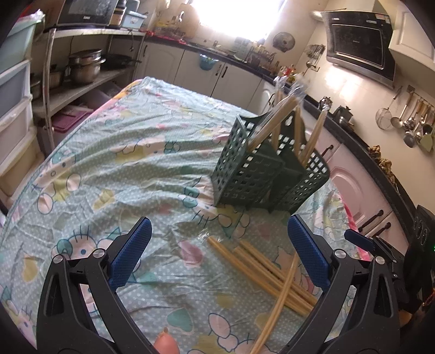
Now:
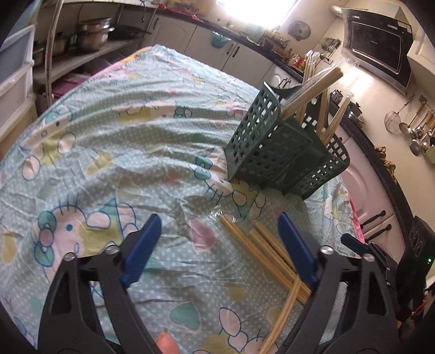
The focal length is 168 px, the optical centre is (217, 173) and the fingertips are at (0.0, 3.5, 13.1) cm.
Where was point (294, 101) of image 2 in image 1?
[259, 132]
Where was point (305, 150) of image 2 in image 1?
[279, 172]
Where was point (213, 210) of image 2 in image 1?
[201, 232]
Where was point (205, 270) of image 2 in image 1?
[195, 282]
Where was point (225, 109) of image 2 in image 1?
[211, 138]
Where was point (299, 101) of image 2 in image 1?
[263, 132]
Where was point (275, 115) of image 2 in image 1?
[244, 147]
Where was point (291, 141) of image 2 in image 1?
[265, 166]
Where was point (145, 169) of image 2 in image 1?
[141, 202]
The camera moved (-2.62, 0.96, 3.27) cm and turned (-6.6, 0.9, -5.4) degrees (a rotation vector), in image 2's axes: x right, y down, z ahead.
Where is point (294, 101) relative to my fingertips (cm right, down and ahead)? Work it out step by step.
In image 1: (259, 132)
Lens distortion: too large to triangulate
Depth by eye ~ 14.0 cm
Right of the camera ~ 7.6 cm
Down from the camera ~ -7.0 cm
From the fingertips = (right, down, depth) - fingertips = (7.6, -7.0, 14.0) - (0.0, 3.5, 13.1) = (7.6, -10.5, 0.9) cm
Between the fingers? no
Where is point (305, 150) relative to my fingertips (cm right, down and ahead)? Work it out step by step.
In image 1: (279, 172)
Lens distortion: too large to triangulate
Depth by eye ~ 18.4 cm
Right of the camera ~ 10.8 cm
Down from the camera ~ -2.9 cm
From the fingertips = (right, down, depth) - fingertips = (10.8, -2.9, 18.4) - (0.0, 3.5, 13.1) = (10.8, -6.4, 5.3) cm
Between the fingers? no
